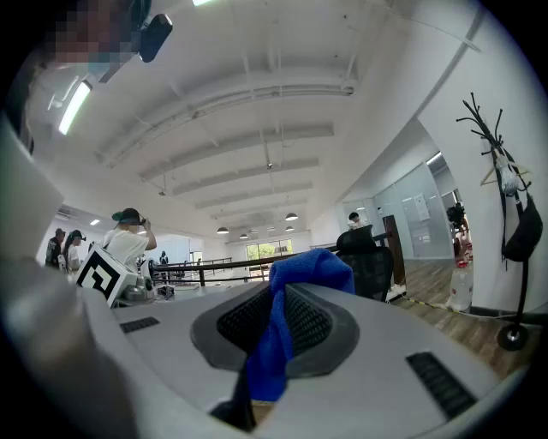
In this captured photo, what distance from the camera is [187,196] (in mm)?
4731

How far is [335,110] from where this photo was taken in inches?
87.01

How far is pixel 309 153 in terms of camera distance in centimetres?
368.9

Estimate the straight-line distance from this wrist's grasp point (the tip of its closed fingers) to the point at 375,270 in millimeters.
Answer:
850

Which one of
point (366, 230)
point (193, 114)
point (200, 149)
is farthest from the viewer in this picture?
point (200, 149)

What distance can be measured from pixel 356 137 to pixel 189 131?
340.0 cm

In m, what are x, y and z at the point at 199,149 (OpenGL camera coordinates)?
(-1.962, 1.720, -2.730)

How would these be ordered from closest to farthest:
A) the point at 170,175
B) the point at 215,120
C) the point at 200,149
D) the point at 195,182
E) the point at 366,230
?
the point at 366,230 < the point at 215,120 < the point at 200,149 < the point at 170,175 < the point at 195,182

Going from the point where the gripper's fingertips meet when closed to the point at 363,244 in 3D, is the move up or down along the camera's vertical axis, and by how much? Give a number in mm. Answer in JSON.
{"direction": "down", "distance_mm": 122}

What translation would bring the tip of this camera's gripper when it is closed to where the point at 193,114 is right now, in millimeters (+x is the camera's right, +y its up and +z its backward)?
(-1433, 1843, -1538)

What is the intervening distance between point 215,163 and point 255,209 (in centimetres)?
297.6

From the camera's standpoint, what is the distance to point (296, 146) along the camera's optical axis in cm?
333.4

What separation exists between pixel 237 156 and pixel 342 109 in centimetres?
290.5

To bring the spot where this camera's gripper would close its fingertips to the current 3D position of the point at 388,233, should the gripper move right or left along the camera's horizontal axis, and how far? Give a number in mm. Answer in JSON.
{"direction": "right", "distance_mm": 1783}

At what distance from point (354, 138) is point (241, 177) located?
3.45 meters

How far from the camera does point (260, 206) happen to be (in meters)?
6.13

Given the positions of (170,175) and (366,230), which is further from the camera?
(170,175)

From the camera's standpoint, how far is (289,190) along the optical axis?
5.49 metres

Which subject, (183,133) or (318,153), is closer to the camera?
(183,133)

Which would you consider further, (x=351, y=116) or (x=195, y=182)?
(x=195, y=182)

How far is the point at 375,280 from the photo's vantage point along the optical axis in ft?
2.05

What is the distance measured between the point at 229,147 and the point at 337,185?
298.1 cm

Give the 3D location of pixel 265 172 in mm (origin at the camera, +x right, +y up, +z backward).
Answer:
(-427, 1542, -4221)

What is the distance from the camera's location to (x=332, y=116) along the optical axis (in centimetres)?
237.1

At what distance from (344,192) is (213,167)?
3867 mm

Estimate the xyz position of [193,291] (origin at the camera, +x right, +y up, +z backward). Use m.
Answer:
(-0.983, -0.852, -1.234)

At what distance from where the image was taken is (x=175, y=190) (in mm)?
4155
